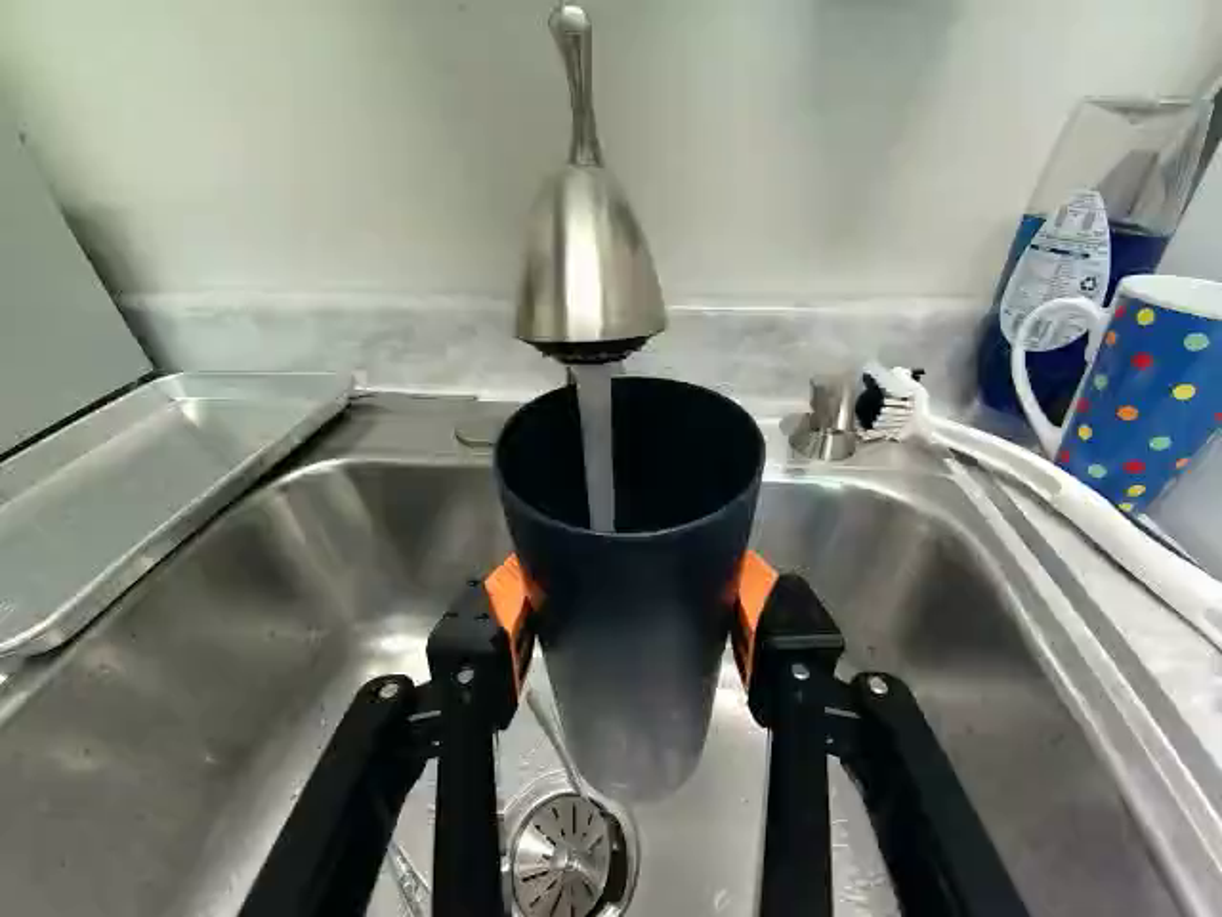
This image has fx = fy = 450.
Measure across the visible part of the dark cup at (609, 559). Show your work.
Actual span ≈ 14.0 cm
Edge pixels: (571, 752), (645, 380)
Span in pixels = √((645 - 571)² + (752 - 380)²) = 379 px
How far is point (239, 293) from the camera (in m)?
0.468
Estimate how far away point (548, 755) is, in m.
0.397
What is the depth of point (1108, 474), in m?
0.290
